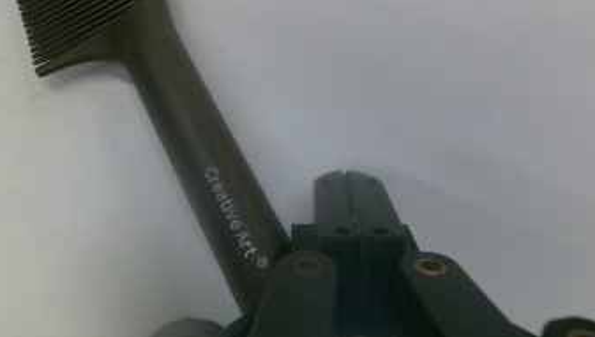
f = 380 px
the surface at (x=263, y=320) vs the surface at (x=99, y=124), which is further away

the surface at (x=99, y=124)

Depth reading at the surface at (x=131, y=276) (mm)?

109 millimeters

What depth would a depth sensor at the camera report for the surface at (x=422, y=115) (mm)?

125 millimeters

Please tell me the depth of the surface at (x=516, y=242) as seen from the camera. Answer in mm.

111 millimeters

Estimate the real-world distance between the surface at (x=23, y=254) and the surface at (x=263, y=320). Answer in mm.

93 millimeters

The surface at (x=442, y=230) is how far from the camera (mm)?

113 millimeters

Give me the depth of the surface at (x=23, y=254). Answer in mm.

111 millimeters

